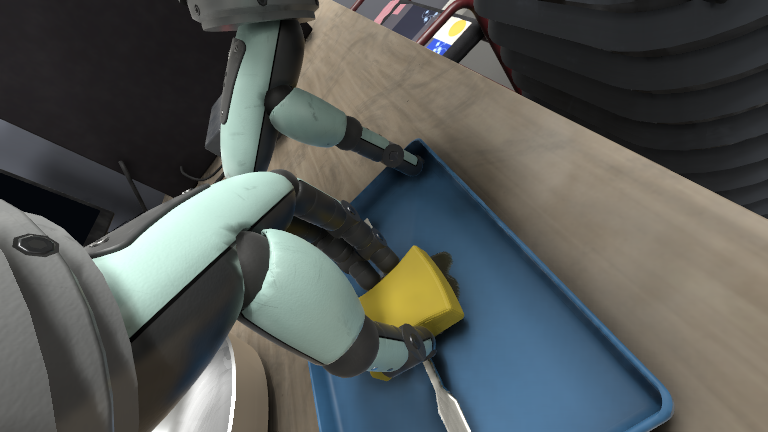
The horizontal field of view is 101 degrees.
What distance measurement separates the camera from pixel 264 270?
0.074m

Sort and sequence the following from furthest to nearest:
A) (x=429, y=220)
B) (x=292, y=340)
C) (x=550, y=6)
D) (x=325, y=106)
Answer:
(x=550, y=6), (x=429, y=220), (x=325, y=106), (x=292, y=340)

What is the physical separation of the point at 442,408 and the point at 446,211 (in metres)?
0.095

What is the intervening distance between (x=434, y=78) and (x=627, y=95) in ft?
0.551

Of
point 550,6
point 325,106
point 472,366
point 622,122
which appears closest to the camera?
point 472,366

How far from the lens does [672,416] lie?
3.66 inches

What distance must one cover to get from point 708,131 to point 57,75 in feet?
2.390

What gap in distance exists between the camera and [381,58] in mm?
327

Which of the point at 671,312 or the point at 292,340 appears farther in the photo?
the point at 671,312

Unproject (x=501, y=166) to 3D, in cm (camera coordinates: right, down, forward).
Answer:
(6.2, -2.6, 17.1)

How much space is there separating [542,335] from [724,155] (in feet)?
0.974

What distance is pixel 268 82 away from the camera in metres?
0.150

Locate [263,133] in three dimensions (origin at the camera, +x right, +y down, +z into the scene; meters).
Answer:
(-0.059, -0.040, 0.158)

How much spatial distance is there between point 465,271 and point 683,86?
217 millimetres

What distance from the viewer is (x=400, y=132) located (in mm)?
246

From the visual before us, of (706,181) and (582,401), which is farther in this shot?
(706,181)

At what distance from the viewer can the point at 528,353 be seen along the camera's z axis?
4.80 inches

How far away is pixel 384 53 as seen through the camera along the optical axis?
32.7cm

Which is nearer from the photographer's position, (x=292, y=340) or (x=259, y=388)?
(x=292, y=340)

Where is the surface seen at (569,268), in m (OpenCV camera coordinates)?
(0.073, 0.021, 0.128)

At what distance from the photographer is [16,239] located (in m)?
0.038

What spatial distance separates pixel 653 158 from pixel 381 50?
0.290 metres

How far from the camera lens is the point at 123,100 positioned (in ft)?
1.555
